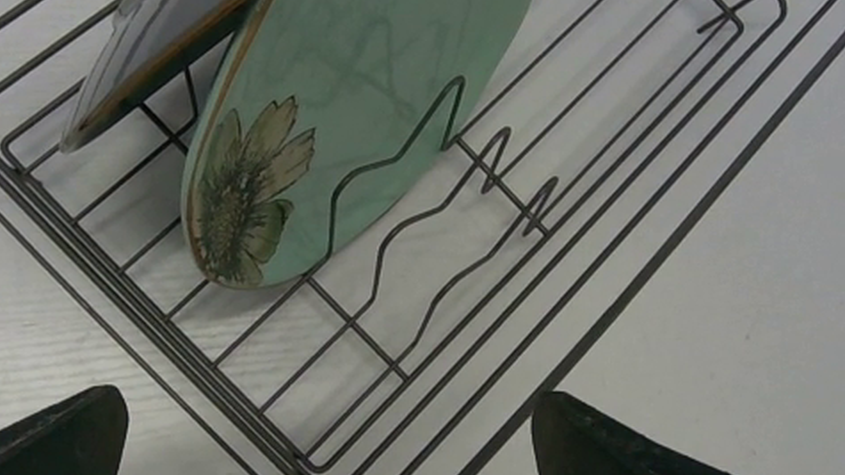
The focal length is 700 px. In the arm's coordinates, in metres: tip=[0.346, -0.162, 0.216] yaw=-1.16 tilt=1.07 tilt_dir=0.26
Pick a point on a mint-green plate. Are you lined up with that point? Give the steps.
Mint-green plate: at (410, 2)
Spot straight below the gripper: (242, 425)
Error right in the picture: about 0.043 m
Error up in the picture: about 0.147 m
Picture right, in the arm's axes = (cos(yaw), sin(yaw)) = (cos(-1.16), sin(-1.16)) = (0.399, -0.917)
Picture up, in the arm's axes = (-sin(yaw), cos(yaw)) = (0.917, 0.399)
Move = error right * picture right + error up * picture up = 0.043 * (0.399, -0.917) + 0.147 * (0.917, 0.399) = (0.152, 0.019) m
New position = tip + move = (0.346, -0.162) + (0.152, 0.019) = (0.498, -0.143) m
Length of the move = sqrt(0.152^2 + 0.019^2) = 0.153 m
Lined up (within 0.02 m)? 0.153 >= 0.02, so no
